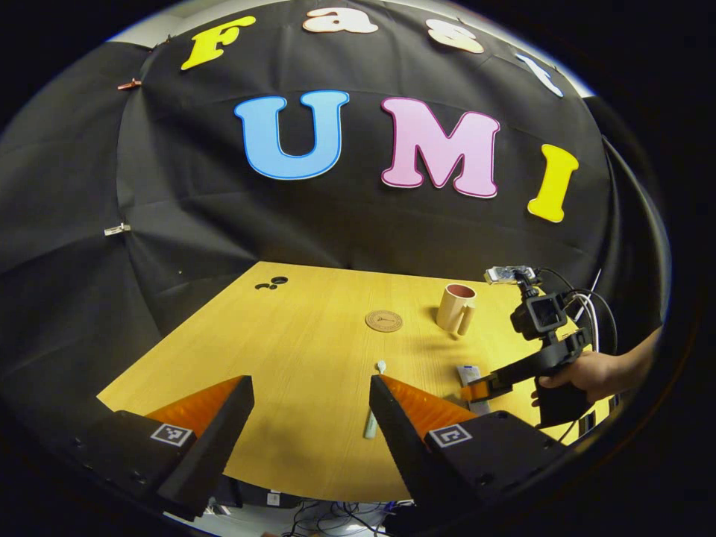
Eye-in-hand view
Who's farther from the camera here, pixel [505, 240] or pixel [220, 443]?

Pixel [505, 240].

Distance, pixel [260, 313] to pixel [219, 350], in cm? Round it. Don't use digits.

Sixteen centimetres.

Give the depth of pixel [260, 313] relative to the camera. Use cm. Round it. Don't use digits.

Fifty-three centimetres.

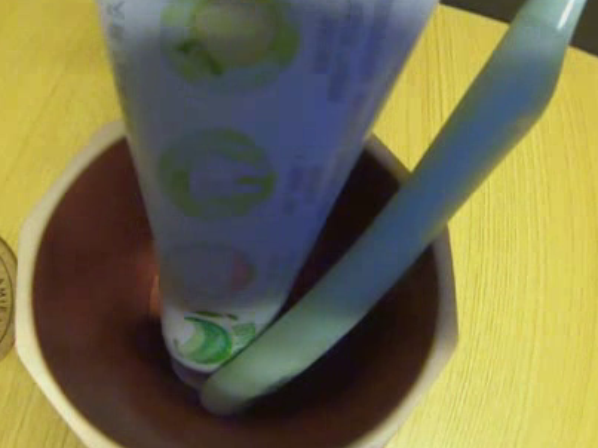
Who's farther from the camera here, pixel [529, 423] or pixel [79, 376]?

Pixel [529, 423].

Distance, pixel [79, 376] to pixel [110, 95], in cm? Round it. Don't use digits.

Twenty centimetres.

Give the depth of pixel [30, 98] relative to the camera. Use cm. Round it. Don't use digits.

Twenty-three centimetres.

